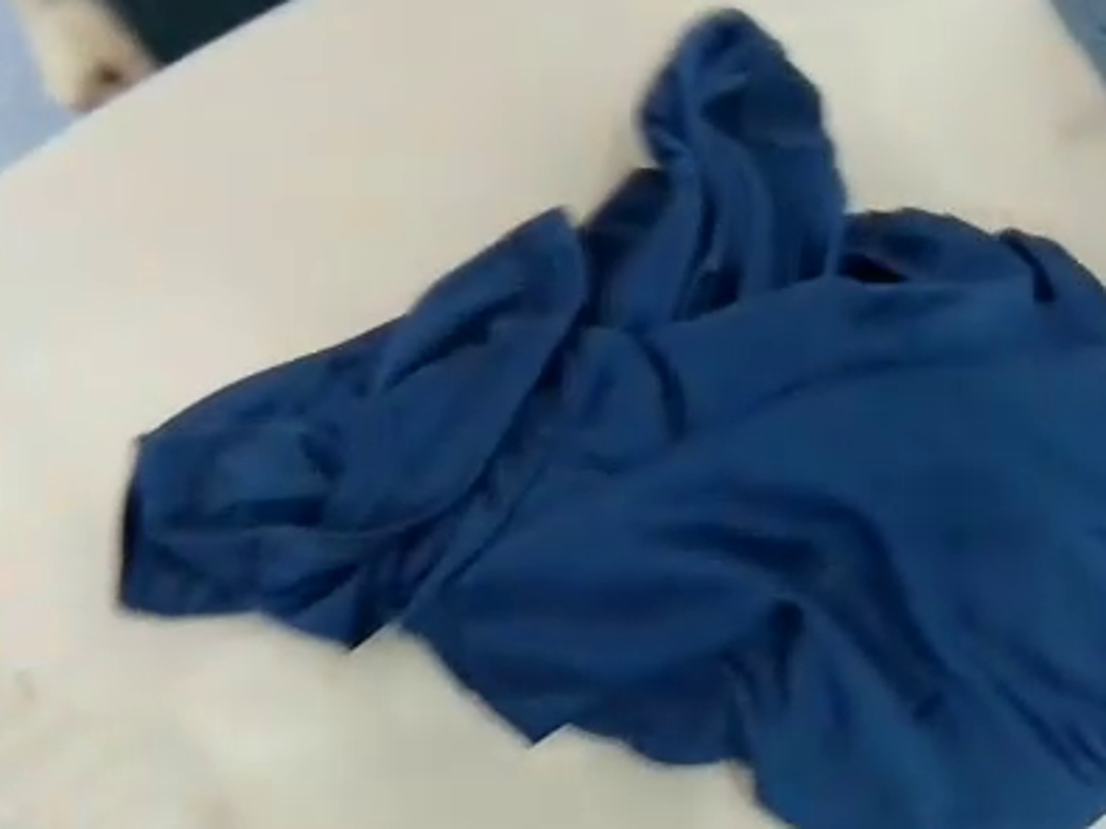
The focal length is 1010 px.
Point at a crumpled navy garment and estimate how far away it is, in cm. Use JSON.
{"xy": [754, 558], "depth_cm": 27.7}
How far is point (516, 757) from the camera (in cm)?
33.9
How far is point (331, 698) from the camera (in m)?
0.336
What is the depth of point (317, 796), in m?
0.334
